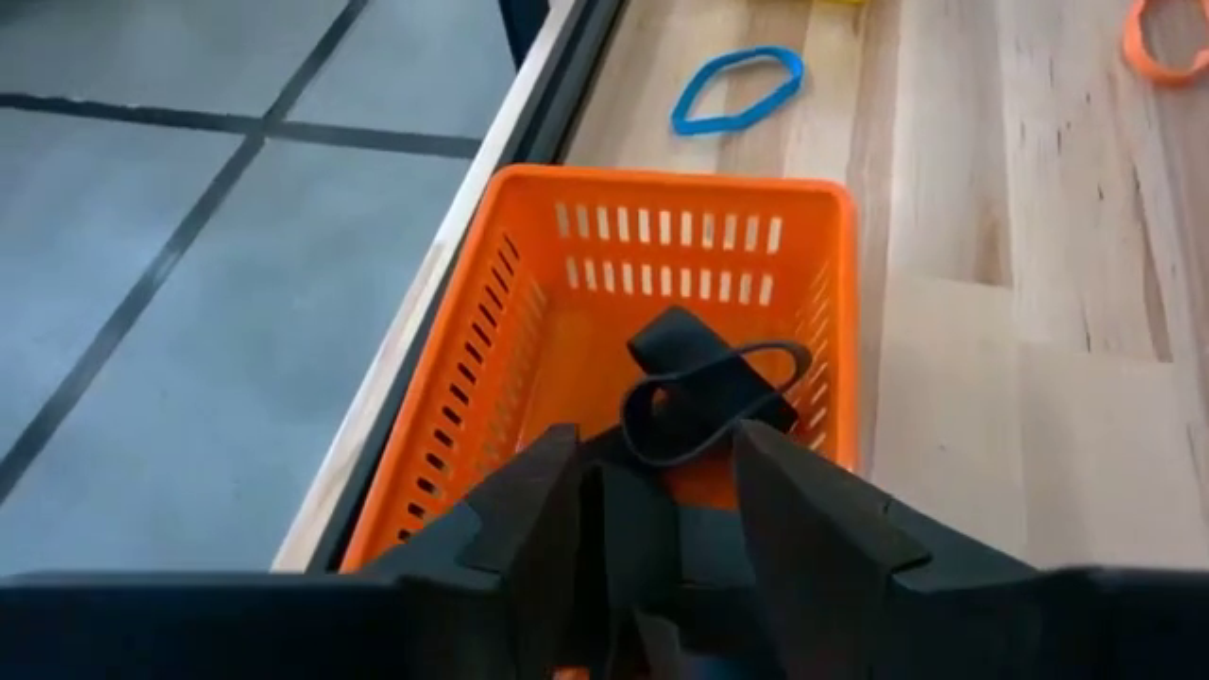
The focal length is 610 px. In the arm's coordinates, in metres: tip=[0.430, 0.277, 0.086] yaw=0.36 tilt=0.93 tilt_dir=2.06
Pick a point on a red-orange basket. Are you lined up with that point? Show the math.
Red-orange basket: at (565, 359)
Going straight down, the gripper lands at: (686, 537)
Gap right in the picture: about -0.041 m
Gap up in the picture: about 0.074 m
Picture right, in the arm's axes = (cos(yaw), sin(yaw)) = (cos(0.36), sin(0.36)) = (0.936, 0.352)
Picture up, in the arm's axes = (-sin(yaw), cos(yaw)) = (-0.352, 0.936)
Move = gap right * picture right + gap up * picture up = -0.041 * (0.936, 0.352) + 0.074 * (-0.352, 0.936) = (-0.064, 0.055) m
New position = tip + move = (0.430, 0.277) + (-0.064, 0.055) = (0.366, 0.332) m
Length of the move = sqrt((-0.064)^2 + 0.055^2) = 0.084 m
Lined up (within 0.02 m)? 0.084 >= 0.02, so no
